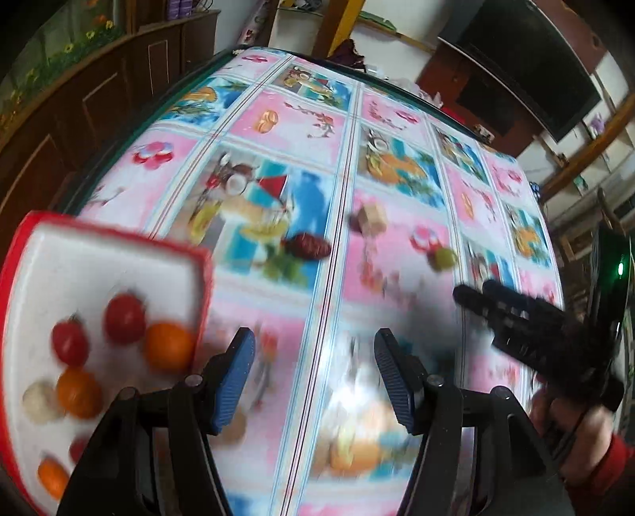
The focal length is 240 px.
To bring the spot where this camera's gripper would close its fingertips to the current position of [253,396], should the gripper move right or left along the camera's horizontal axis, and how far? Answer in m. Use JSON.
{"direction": "left", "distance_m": 0.040}

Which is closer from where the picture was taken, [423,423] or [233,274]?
[423,423]

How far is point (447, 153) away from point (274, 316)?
15.21 inches

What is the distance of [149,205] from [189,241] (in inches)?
2.11

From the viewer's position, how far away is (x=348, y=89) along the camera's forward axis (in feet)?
1.13

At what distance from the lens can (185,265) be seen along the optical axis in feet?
0.51

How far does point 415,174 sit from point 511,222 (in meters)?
0.22

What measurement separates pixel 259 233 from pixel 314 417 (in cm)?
14.2

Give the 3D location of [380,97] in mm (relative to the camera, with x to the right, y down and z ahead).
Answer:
(123, -322, 367)

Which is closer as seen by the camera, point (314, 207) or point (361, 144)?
point (314, 207)

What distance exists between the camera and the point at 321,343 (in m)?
0.17

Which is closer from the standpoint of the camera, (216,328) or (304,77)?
(216,328)

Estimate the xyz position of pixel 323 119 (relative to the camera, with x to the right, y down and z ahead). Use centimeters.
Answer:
(1.0, -19.4, 27.7)

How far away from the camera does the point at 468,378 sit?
185 millimetres

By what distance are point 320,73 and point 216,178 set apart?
0.33m

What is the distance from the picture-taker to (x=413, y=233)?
233 millimetres

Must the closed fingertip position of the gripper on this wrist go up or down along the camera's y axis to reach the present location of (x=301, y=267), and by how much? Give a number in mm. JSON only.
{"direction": "up", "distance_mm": 36}

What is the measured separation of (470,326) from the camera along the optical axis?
0.21 m

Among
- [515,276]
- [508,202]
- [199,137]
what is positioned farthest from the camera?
[508,202]

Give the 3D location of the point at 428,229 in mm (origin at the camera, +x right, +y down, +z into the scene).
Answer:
(122, -42, 243)

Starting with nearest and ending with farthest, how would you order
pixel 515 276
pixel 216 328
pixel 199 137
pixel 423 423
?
pixel 423 423, pixel 216 328, pixel 199 137, pixel 515 276

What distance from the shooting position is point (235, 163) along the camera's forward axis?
0.20m

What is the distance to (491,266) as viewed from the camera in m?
0.26

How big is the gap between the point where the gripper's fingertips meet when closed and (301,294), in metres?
0.05

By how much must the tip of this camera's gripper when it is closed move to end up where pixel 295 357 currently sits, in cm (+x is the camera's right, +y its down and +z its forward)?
(-1.3, 2.6, 2.7)

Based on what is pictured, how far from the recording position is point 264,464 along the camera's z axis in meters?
0.12

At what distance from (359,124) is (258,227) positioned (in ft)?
0.74
